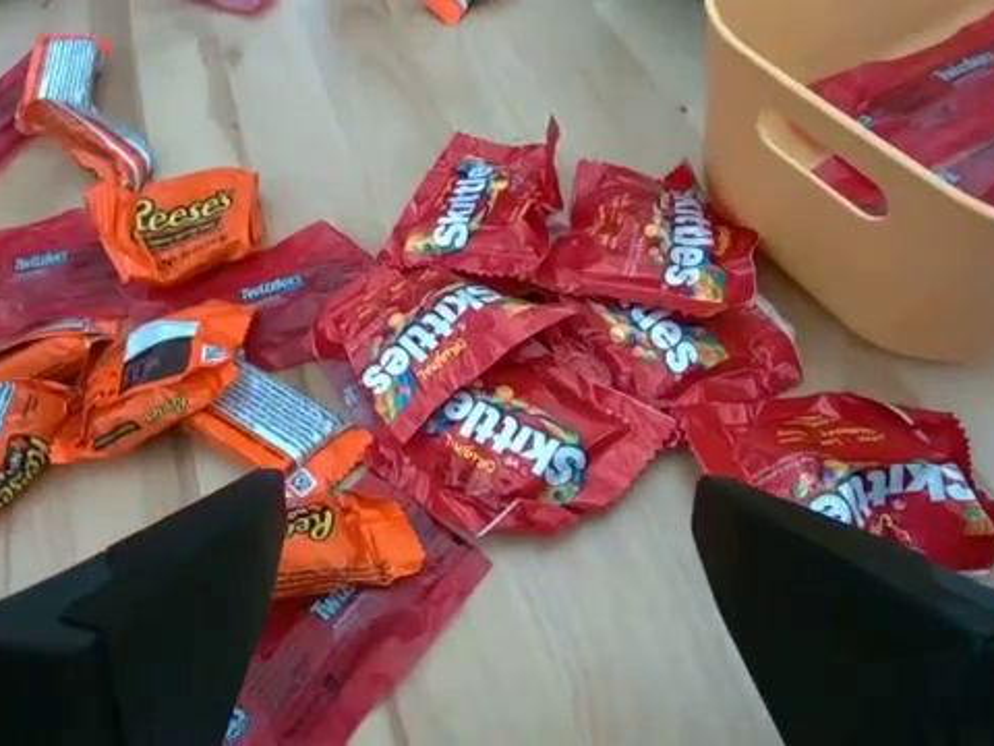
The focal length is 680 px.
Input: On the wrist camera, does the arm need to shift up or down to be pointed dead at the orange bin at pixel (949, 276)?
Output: up
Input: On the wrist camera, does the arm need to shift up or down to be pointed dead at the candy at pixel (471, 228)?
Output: up
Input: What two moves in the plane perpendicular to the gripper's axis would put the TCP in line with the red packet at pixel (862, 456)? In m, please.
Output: right 0.115 and down 0.034
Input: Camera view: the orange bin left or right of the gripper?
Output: right
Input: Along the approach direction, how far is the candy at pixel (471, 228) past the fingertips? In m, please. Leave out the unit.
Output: 0.164
